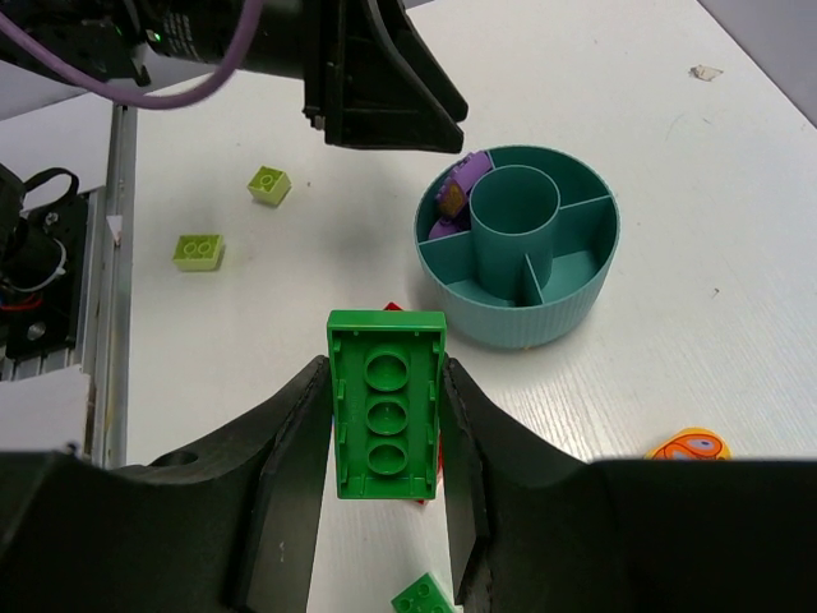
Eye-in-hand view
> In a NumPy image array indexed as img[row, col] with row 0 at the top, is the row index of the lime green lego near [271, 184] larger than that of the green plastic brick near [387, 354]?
No
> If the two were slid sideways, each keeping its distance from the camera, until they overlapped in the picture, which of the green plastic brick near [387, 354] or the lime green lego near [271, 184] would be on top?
The green plastic brick
